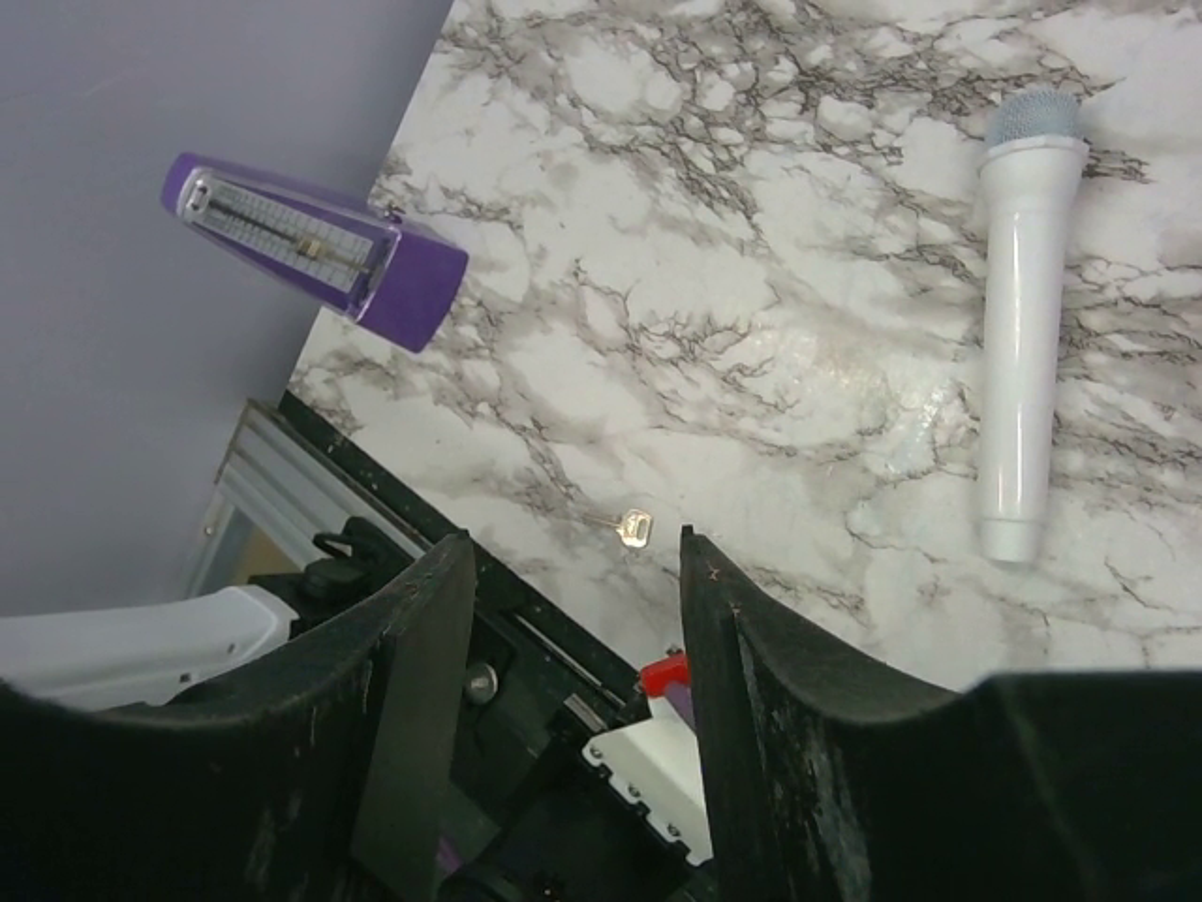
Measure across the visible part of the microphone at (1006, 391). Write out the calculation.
Actual size: about 23.0 cm
Edge pixels: (987, 558), (1042, 89)
Size in pixels = sqrt((1042 - 987)^2 + (558 - 89)^2) = 472 px
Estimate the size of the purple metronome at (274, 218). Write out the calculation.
Actual size: about 20.8 cm
Edge pixels: (173, 167), (450, 306)
Size in pixels = sqrt((450 - 173)^2 + (306 - 167)^2) = 310 px
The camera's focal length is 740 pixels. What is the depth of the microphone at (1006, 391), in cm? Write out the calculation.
Distance = focal length * actual size / size in pixels = 740 * 23.0 / 472 = 36.1 cm
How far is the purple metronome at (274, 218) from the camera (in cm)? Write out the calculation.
Distance = focal length * actual size / size in pixels = 740 * 20.8 / 310 = 49.7 cm
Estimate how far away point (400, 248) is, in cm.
54.6
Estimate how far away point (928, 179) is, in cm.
42.0
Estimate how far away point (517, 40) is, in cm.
59.2
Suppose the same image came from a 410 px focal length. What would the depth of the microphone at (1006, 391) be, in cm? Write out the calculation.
Distance = focal length * actual size / size in pixels = 410 * 23.0 / 472 = 20.0 cm
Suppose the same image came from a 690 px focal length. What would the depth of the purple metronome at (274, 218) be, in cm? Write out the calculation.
Distance = focal length * actual size / size in pixels = 690 * 20.8 / 310 = 46.3 cm
